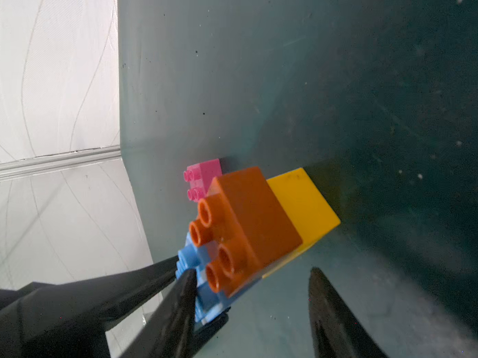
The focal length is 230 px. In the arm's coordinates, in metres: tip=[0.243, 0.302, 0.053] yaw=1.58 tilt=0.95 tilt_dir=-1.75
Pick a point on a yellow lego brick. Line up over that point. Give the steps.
Yellow lego brick: at (313, 218)
Spot straight below the gripper: (247, 284)
Error right in the image: about 0.004 m
Error up in the image: about 0.019 m
Image right, in the arm's axes = (cos(yaw), sin(yaw)) = (cos(1.58), sin(1.58)) = (-0.009, 1.000)
Image up, in the arm's axes = (-sin(yaw), cos(yaw)) = (-1.000, -0.009)
Move = error right * image right + error up * image up = 0.004 * (-0.009, 1.000) + 0.019 * (-1.000, -0.009) = (-0.019, 0.004) m
Target = tip + move = (0.243, 0.302) + (-0.019, 0.004) = (0.224, 0.306) m
Length of the move = sqrt((-0.019)^2 + 0.004^2) = 0.019 m
Already lined up (within 0.02 m)? 0.019 < 0.02, so yes
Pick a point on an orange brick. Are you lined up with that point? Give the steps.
Orange brick: at (242, 218)
Spot straight below the gripper: (247, 284)
Error right in the image: about 0.002 m
Error up in the image: about 0.032 m
Image right, in the arm's axes = (cos(yaw), sin(yaw)) = (cos(1.58), sin(1.58)) = (-0.009, 1.000)
Image up, in the arm's axes = (-sin(yaw), cos(yaw)) = (-1.000, -0.009)
Move = error right * image right + error up * image up = 0.002 * (-0.009, 1.000) + 0.032 * (-1.000, -0.009) = (-0.032, 0.002) m
Target = tip + move = (0.243, 0.302) + (-0.032, 0.002) = (0.211, 0.304) m
Length of the move = sqrt((-0.032)^2 + 0.002^2) = 0.032 m
Lined up (within 0.02 m)? 0.032 >= 0.02, so no
